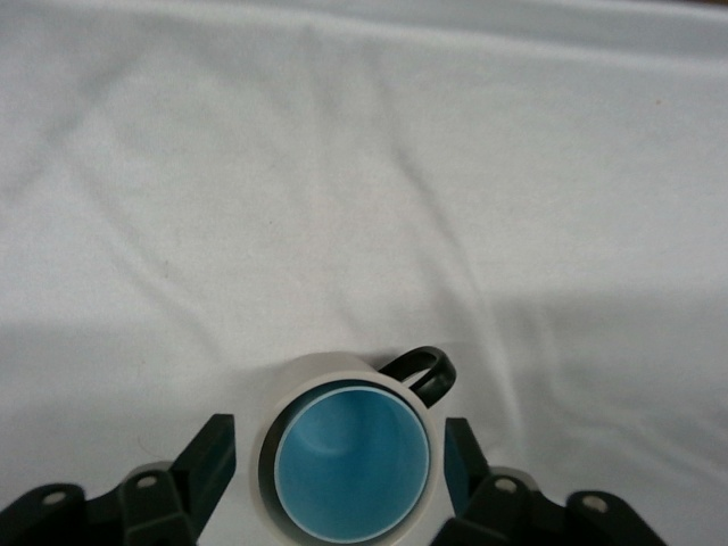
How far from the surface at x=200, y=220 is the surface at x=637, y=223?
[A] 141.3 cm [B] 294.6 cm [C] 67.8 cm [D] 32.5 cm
D

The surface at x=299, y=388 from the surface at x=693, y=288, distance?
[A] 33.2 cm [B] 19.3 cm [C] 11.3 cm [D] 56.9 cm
A

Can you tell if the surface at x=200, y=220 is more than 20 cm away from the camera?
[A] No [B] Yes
B

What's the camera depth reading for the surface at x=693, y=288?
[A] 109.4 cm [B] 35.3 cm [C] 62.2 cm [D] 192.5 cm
B

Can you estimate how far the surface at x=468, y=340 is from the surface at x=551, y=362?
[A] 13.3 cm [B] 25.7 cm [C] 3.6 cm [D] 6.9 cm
D

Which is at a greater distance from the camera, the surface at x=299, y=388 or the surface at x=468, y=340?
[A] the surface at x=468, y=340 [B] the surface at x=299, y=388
A

